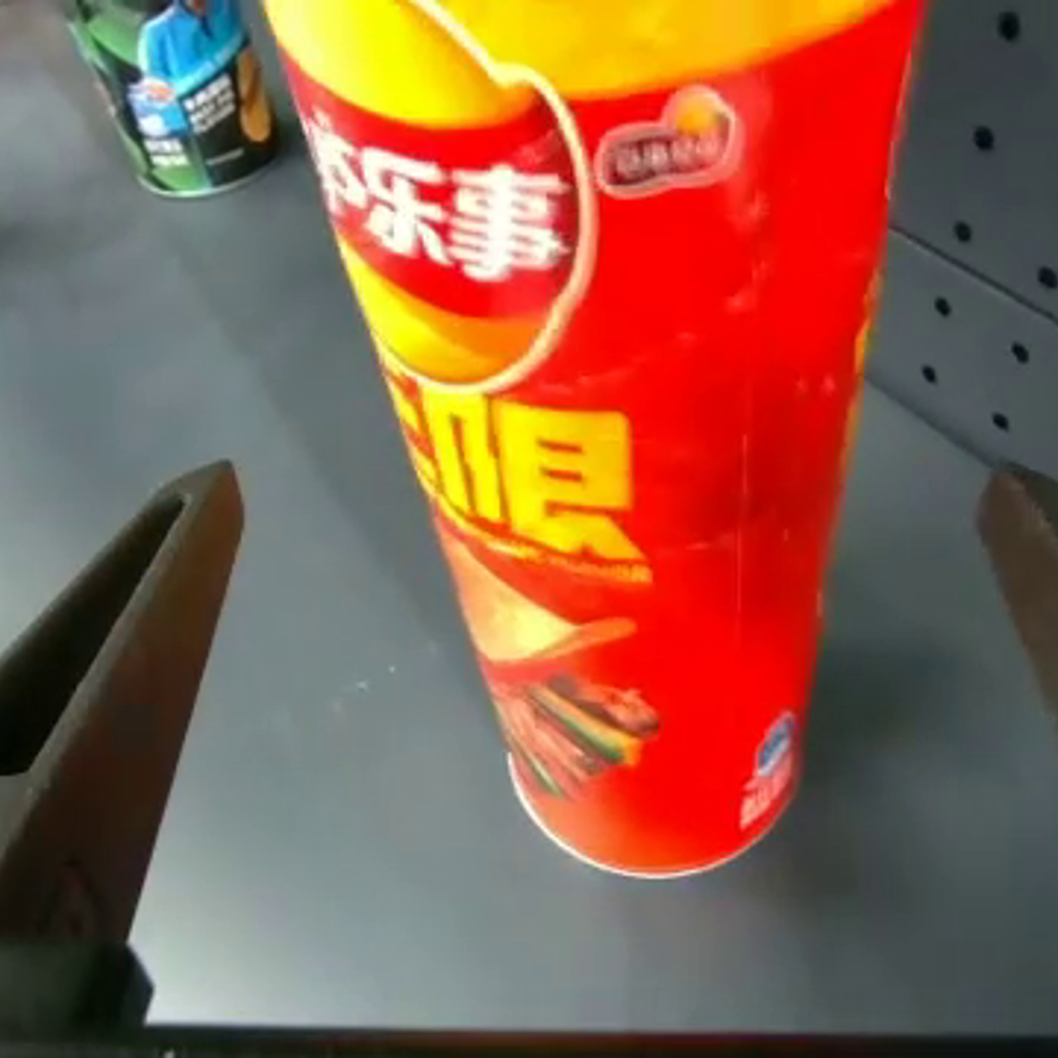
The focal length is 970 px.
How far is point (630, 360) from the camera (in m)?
0.102
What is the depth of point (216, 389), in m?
0.339
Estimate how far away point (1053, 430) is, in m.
0.254
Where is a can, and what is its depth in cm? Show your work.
Position in the image: (166, 48)
Edge pixels: (107, 108), (253, 56)
Size in the image = sqrt((253 - 107)^2 + (108 - 56)^2) = 155 px
True size ≈ 6.4 cm
Distance from the camera = focal length * true size / size in the image = 970 * 6.4 / 155 = 40.1 cm
